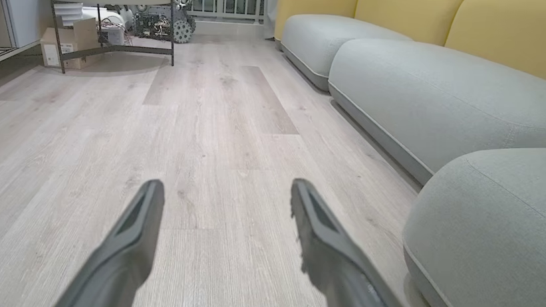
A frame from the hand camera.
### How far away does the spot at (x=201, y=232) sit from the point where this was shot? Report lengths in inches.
32.5

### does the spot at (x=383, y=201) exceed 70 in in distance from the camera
no

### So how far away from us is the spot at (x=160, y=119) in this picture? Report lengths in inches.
55.6

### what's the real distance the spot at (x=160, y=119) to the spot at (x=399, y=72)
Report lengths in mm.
988

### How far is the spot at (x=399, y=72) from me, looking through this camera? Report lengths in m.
1.249

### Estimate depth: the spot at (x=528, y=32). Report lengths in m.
1.387

